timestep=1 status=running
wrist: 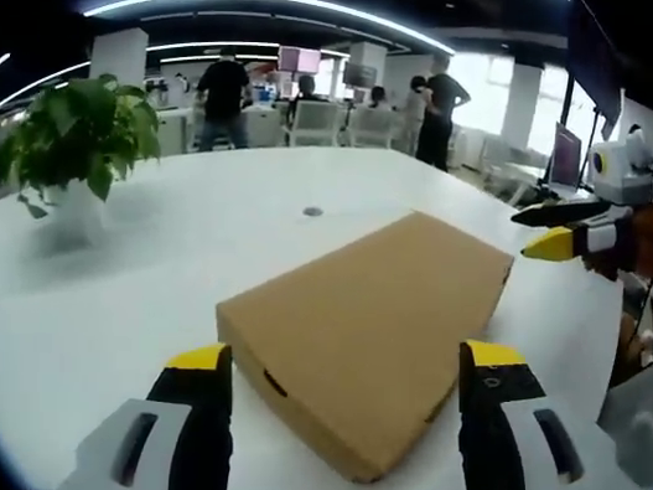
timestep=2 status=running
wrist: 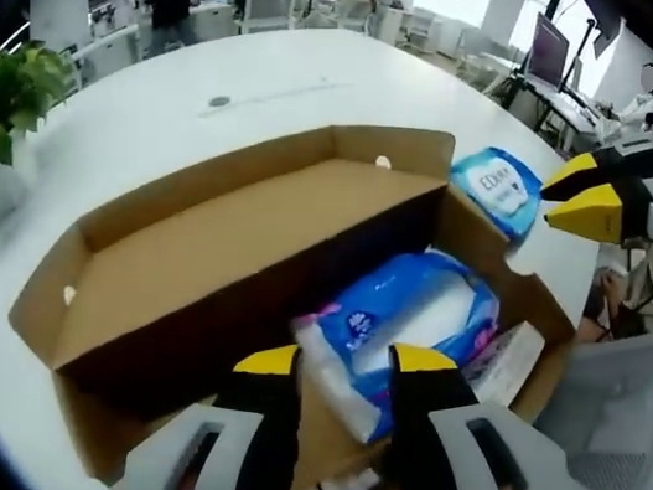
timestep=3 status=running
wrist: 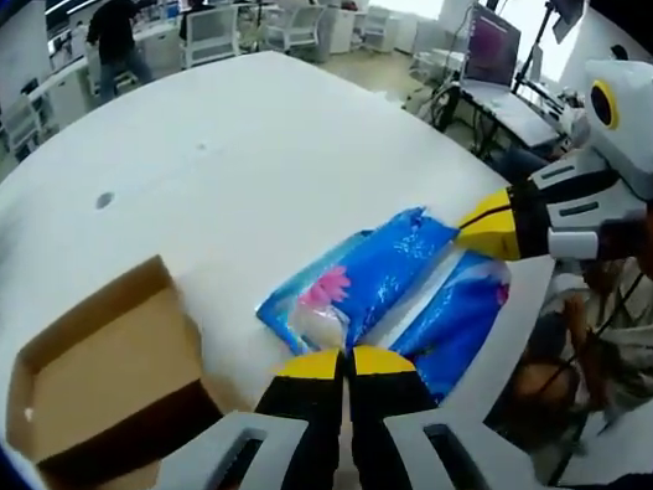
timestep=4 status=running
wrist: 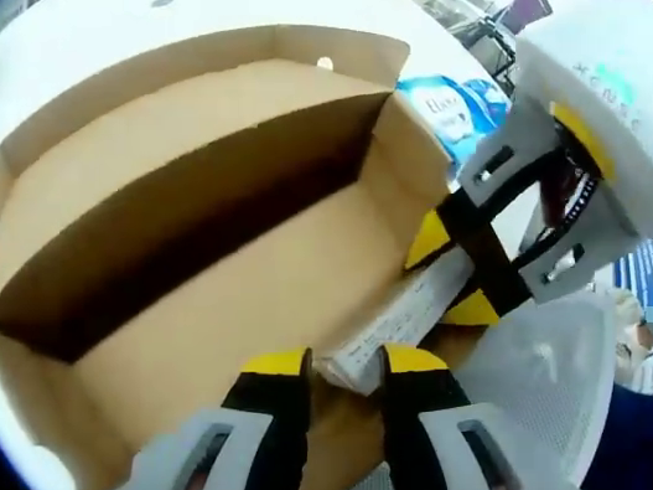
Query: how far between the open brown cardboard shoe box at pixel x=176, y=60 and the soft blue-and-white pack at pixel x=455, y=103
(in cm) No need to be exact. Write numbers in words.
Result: thirty-two centimetres
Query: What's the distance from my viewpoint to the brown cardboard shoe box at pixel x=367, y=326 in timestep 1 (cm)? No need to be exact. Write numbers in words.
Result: eighteen centimetres
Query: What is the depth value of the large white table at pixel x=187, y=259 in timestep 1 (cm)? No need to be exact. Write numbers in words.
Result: thirty-five centimetres
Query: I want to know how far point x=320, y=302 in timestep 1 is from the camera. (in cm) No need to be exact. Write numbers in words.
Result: nineteen centimetres
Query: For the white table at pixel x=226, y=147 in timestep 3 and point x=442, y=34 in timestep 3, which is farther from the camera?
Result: point x=442, y=34 in timestep 3
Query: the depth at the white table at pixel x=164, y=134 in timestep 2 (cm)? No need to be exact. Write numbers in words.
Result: thirty-two centimetres
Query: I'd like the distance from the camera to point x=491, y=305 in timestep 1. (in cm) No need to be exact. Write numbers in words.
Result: twenty centimetres
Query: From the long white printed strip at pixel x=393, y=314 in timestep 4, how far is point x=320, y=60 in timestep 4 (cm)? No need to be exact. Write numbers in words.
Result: twenty-one centimetres
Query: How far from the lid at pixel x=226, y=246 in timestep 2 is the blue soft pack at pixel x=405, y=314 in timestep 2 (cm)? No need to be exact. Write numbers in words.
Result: twelve centimetres
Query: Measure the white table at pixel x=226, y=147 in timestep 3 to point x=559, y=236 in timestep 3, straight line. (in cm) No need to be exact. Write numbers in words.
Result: forty-nine centimetres
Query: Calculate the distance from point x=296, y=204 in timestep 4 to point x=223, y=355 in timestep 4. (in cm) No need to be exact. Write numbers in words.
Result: twelve centimetres
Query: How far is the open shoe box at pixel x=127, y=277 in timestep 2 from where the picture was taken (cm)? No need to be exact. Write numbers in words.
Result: fourteen centimetres
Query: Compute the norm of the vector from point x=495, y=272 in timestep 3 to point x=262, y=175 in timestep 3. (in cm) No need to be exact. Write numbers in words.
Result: thirty-five centimetres
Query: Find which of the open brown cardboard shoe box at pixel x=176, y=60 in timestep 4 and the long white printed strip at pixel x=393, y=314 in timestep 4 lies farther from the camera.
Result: the open brown cardboard shoe box
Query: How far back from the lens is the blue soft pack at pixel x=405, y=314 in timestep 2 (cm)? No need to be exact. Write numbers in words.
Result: fifteen centimetres
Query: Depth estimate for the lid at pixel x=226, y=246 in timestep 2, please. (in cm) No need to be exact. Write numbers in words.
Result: fifteen centimetres
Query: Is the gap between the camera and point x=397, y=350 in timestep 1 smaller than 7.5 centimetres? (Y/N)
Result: N
